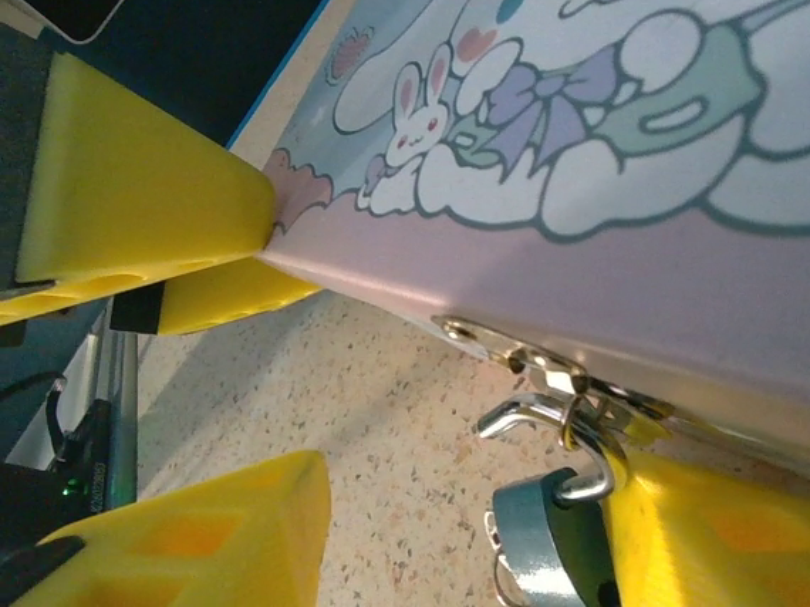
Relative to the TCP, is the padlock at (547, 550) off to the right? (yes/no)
yes
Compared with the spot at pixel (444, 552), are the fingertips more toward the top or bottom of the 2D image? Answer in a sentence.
The fingertips are nearer the top of the 2D image than the spot at pixel (444, 552).
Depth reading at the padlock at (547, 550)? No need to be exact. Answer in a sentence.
In this image, the depth of the padlock at (547, 550) is roughly 4 in.
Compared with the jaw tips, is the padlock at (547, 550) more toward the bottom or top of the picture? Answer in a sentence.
The padlock at (547, 550) is closer to the bottom edge than the jaw tips.
